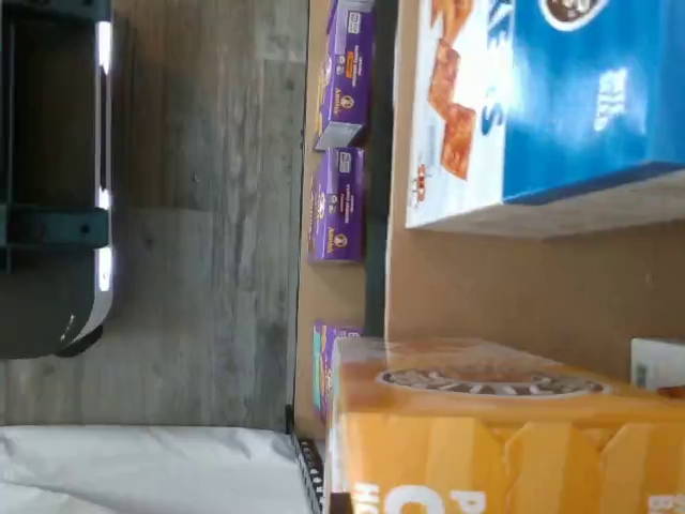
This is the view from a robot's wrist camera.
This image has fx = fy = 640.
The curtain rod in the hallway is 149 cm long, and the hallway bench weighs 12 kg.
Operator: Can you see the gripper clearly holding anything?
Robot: No, not clearly
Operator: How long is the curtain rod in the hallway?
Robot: The curtain rod in the hallway is 149 cm long.
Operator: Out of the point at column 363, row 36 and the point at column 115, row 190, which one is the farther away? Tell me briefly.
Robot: Farther: the point at column 115, row 190
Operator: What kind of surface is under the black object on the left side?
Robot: A grey wood-look floor
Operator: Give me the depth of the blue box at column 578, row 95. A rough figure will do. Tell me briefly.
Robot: Looks like 0.17 m.
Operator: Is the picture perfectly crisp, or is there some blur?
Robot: There is some blur
